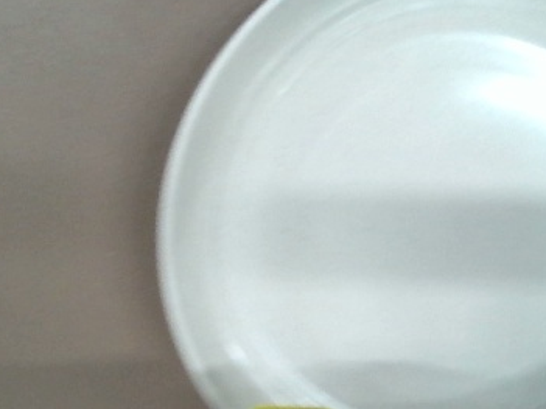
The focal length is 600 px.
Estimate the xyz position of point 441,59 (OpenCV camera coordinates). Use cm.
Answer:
(5.5, -4.7, 19.4)

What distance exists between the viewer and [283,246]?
0.205 metres

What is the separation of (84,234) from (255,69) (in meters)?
0.082

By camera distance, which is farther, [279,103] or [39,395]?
[39,395]

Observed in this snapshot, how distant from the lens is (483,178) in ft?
0.664

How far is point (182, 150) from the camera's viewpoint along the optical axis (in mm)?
184

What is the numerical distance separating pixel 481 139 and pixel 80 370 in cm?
16.3

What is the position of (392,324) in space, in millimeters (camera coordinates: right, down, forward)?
(43, 43, 212)

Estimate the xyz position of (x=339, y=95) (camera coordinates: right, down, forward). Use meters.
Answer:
(0.022, -0.035, 0.196)

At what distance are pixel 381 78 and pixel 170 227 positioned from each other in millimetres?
83

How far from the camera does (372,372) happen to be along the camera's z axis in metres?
0.214

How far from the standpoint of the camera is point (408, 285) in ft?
0.687

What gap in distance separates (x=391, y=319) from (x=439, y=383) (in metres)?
0.032

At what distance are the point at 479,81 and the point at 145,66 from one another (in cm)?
10.9

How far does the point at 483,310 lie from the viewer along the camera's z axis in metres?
0.211

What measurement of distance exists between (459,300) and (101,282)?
0.415 feet

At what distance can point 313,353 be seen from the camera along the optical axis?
212mm

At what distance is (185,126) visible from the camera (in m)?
0.183

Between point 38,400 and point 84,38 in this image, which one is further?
point 38,400

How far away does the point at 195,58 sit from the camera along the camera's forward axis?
0.657ft
